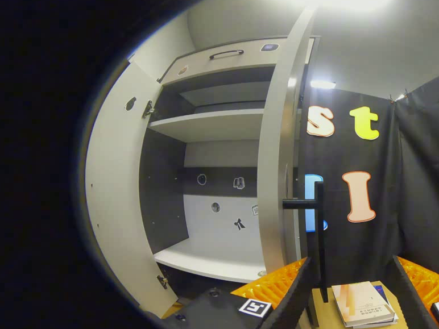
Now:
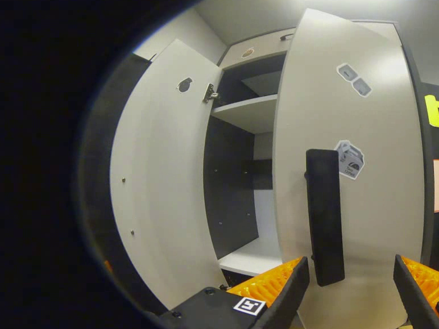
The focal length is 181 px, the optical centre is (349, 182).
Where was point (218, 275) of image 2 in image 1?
[154, 269]
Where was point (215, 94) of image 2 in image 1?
[152, 110]
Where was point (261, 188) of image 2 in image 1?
[191, 194]
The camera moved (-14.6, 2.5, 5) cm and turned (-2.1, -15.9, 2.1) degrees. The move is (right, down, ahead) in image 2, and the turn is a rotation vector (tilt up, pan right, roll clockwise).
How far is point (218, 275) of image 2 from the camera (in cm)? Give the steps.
Same point in image 1: (154, 269)
Lens distortion: too large to triangulate
Estimated depth ≈ 31.4 cm
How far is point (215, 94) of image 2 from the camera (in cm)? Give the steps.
Same point in image 1: (152, 110)
Lens distortion: too large to triangulate
Estimated depth ≈ 30.6 cm
